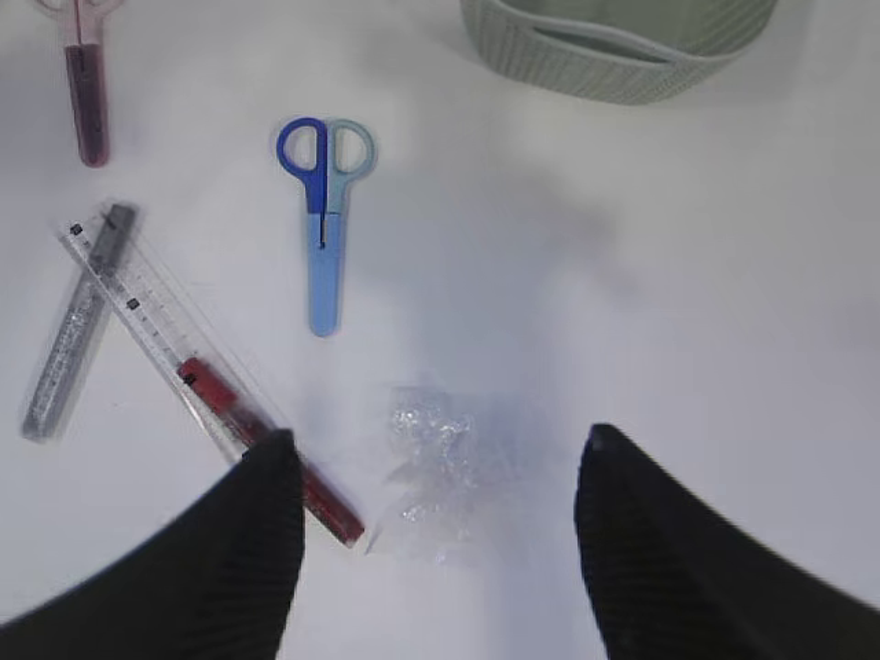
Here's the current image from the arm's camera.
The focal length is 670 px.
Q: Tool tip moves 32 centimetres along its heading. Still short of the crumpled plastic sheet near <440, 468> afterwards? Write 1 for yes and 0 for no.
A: 0
